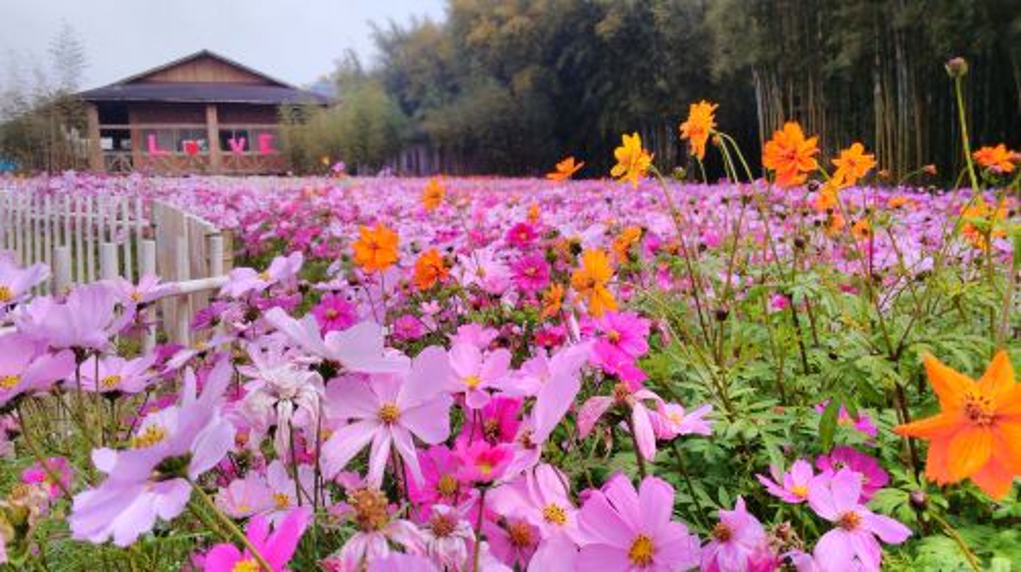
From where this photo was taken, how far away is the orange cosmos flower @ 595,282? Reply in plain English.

Somewhere near 41.7in.

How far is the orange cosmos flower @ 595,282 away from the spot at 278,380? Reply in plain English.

It comes to 10.6in.

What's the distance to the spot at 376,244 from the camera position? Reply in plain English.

Approximately 42.3in.

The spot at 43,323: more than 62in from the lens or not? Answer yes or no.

No

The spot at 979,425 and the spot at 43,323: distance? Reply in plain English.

I'd say 29.6in.

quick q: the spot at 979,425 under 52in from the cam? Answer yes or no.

Yes

